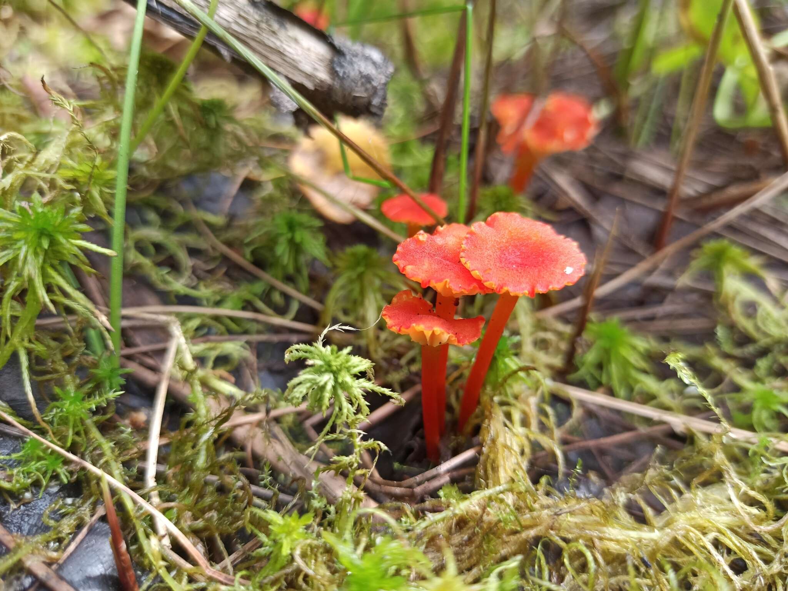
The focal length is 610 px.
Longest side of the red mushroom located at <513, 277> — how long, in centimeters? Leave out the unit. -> 4
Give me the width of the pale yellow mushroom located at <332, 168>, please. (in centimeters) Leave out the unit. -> 3
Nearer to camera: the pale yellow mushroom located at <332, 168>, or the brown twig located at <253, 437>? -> brown twig
